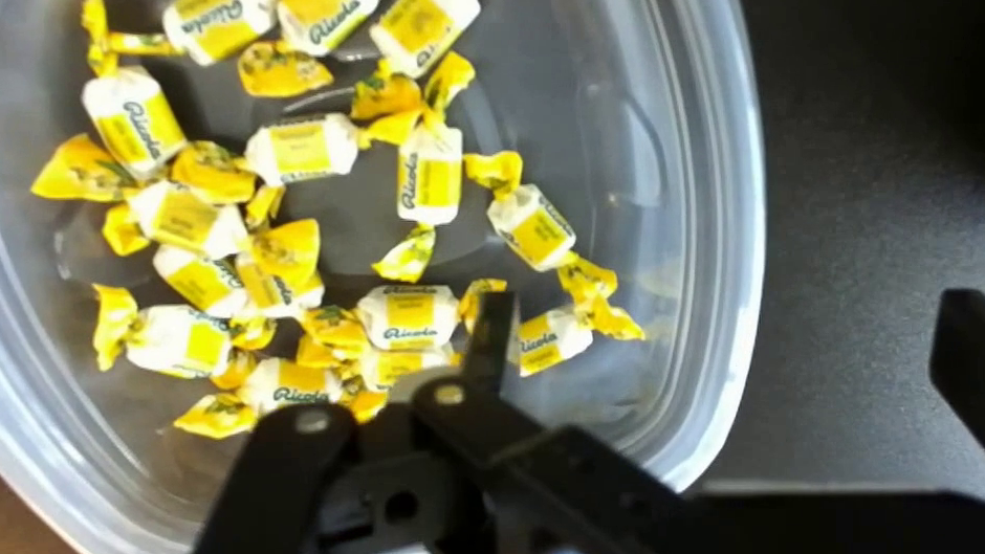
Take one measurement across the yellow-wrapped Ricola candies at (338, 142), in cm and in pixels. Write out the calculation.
Actual size ≈ 4.0 cm
Endpoints: (245, 157), (409, 131)
Size in pixels = sqrt((409 - 245)^2 + (157 - 131)^2) = 166 px
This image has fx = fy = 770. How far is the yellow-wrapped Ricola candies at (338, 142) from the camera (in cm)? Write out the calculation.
Depth = focal length * actual size / size in pixels = 770 * 4.0 / 166 = 18.6 cm
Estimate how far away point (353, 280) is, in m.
0.21
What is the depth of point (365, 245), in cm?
20.6
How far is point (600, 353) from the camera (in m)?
0.23
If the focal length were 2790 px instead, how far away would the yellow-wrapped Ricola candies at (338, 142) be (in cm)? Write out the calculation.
Depth = focal length * actual size / size in pixels = 2790 * 4.0 / 166 = 67.2 cm
